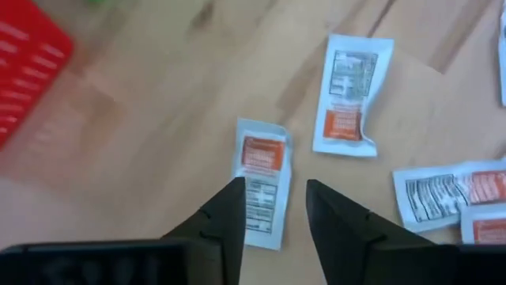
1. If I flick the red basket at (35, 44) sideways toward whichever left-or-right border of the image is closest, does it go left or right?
Left
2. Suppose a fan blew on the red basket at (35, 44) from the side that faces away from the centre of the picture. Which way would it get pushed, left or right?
Right
